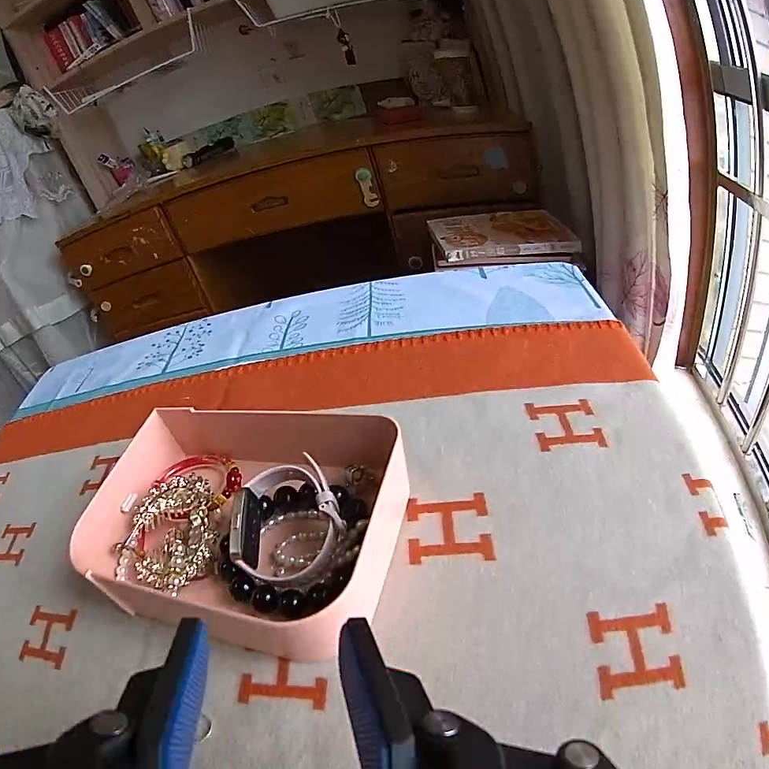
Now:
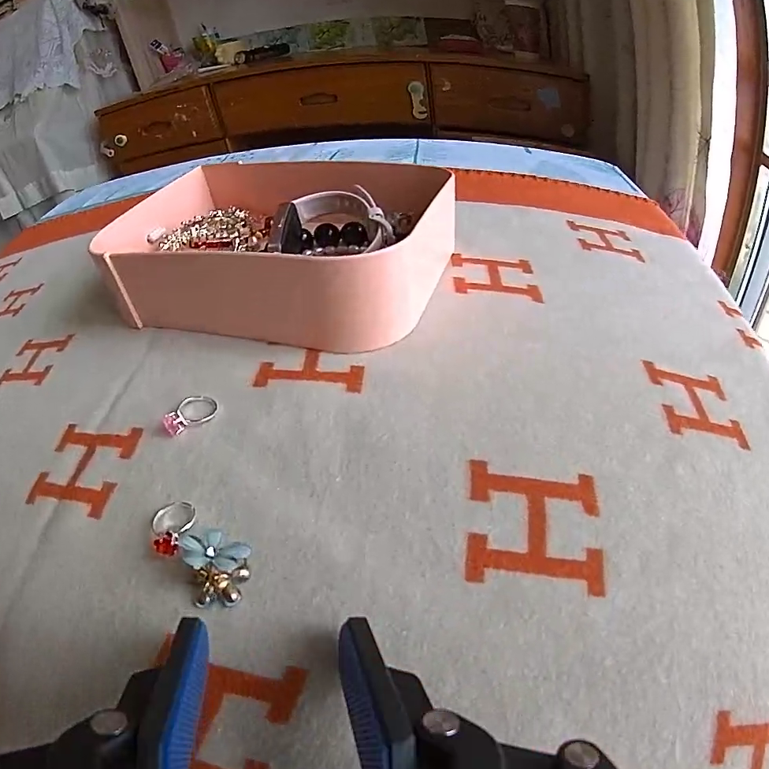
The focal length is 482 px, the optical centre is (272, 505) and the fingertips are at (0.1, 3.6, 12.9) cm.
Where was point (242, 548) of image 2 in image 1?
out of view
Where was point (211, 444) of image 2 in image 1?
[212, 762]
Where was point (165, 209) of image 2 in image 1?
[130, 474]
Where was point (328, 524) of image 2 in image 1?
out of view
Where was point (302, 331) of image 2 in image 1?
[271, 650]
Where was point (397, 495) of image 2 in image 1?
out of view
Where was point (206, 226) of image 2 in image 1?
[171, 497]
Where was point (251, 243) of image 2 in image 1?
[216, 515]
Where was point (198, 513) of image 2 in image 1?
out of view
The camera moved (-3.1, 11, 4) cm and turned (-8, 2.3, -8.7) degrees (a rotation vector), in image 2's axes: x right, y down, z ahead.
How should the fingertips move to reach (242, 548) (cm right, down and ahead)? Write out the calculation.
In image 1: out of view, so can't triangulate
Depth by eye ~ 14.3 cm
Right of the camera = (x - centre x) * depth / focal length = (242 - 272) * 14.3 / 482 = -0.9 cm
Down from the camera = (y - centre y) * depth / focal length = (548 - 505) * 14.3 / 482 = 1.3 cm
From the fingertips = (right, down, depth) - fingertips = (-0.9, 1.3, 14.3) - (0.1, 3.6, 12.9) = (-1.0, -2.3, 1.4) cm
Would closing now pinch that exact spot? no
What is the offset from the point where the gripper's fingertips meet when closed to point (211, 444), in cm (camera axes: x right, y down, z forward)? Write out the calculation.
In image 1: (212, 762)
Lens distortion: too large to triangulate
Depth by eye ~ 18.1 cm
Right of the camera = (x - centre x) * depth / focal length = (211 - 272) * 18.1 / 482 = -2.3 cm
Down from the camera = (y - centre y) * depth / focal length = (444 - 505) * 18.1 / 482 = -2.3 cm
From the fingertips = (right, down, depth) - fingertips = (-2.3, -2.3, 18.1) - (0.1, 3.6, 12.9) = (-2.4, -5.9, 5.2) cm
Would closing now pinch that exact spot? no
